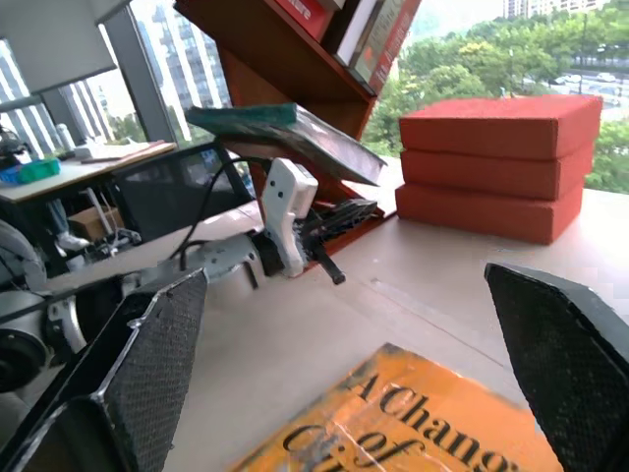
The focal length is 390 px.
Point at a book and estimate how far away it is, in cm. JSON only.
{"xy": [286, 129], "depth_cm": 39.3}
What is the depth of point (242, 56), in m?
0.563
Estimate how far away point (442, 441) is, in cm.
24.4
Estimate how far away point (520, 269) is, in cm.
8.8
